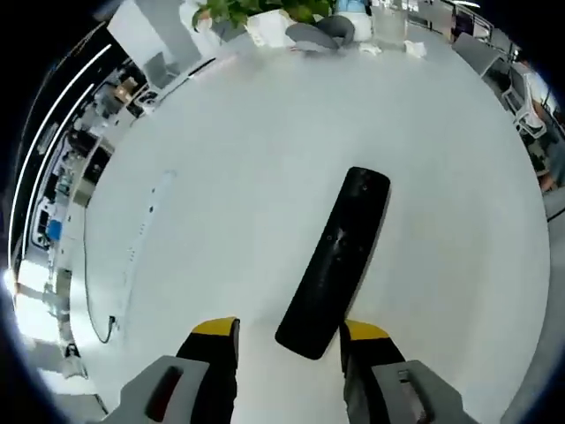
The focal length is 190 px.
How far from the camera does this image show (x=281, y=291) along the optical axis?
0.139 metres

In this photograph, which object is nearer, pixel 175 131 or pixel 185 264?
pixel 185 264

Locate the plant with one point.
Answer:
(255, 10)

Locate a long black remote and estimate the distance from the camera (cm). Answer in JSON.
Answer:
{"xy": [341, 253], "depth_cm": 12.5}

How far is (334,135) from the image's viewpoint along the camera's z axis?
0.569ft

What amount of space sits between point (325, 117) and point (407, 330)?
22.4 cm

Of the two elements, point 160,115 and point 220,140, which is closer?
point 220,140

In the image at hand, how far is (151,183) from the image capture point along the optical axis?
0.767 ft

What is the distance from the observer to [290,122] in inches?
7.64

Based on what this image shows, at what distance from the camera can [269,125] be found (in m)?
0.200

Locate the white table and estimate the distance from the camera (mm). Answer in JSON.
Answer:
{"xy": [221, 159], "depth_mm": 201}

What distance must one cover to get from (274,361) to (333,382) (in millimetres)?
49

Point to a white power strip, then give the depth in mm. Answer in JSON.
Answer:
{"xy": [142, 230], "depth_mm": 205}

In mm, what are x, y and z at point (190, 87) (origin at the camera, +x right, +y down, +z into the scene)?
(-282, -388, 348)

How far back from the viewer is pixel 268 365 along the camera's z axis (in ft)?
0.395

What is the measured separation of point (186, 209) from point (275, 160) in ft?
0.380

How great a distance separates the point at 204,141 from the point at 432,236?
0.955ft

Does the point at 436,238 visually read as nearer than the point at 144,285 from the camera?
Yes

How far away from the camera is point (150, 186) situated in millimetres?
231

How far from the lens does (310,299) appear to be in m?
0.121

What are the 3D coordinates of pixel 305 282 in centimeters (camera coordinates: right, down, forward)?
(0.9, 3.8, 12.7)
